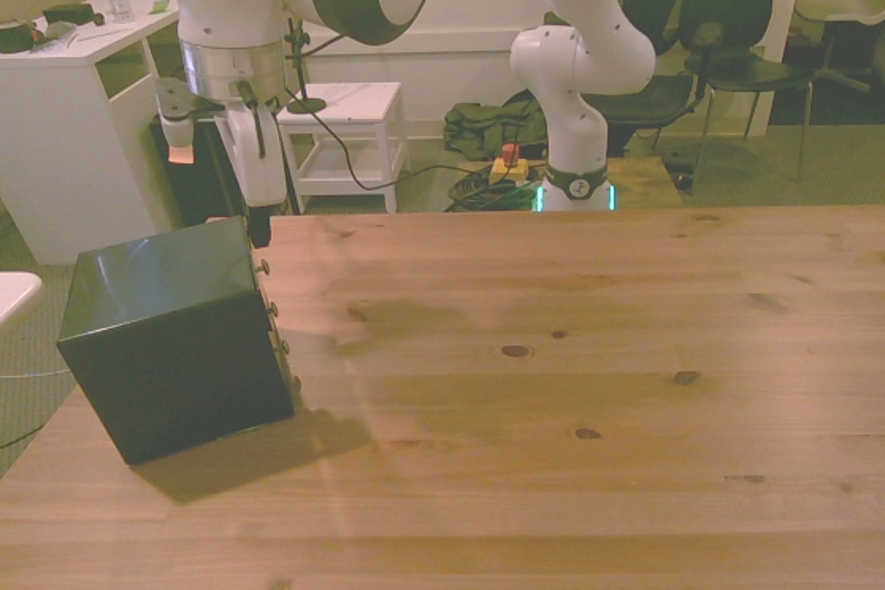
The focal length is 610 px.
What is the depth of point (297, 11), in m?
0.56
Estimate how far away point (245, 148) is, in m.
0.52
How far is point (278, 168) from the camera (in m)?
0.54
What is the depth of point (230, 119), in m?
0.53
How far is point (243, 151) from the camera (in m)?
0.52
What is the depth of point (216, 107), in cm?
56.0
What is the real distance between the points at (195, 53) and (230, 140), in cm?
7.9
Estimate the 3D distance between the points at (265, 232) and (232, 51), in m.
0.20
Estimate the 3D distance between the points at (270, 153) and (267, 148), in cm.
0.5
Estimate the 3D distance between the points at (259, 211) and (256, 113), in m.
0.16
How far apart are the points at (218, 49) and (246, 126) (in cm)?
7.0
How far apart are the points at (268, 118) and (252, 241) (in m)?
0.18
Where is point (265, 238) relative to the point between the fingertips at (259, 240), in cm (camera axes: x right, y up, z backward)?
0.9, 0.2, 0.6
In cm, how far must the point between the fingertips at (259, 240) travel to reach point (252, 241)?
1.1
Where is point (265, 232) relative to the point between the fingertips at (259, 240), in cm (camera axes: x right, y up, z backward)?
1.1, 0.8, 1.2
